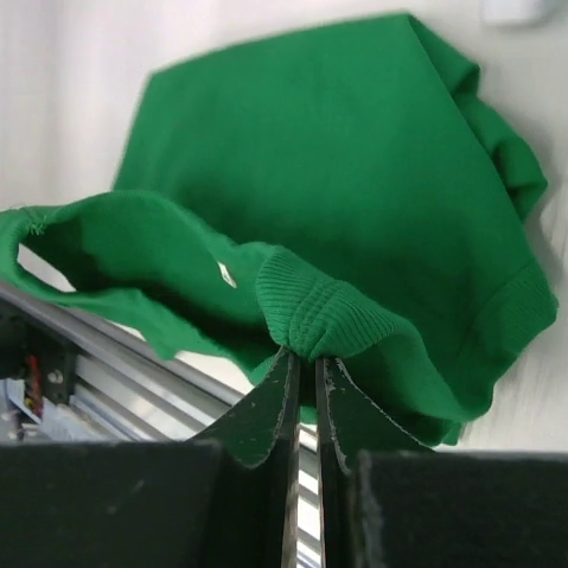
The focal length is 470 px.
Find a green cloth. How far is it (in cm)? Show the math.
Location: (320, 196)
Edges: (227, 356), (335, 24)
Span in pixels = √((335 - 227)² + (356 - 24)²) = 349 px
Actual span ≈ 18.4 cm
Depth = focal length × actual span / span in pixels = 470 × 18.4 / 349 = 24.8 cm
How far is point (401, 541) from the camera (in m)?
0.03
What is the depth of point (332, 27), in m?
0.23
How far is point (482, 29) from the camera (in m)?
0.21
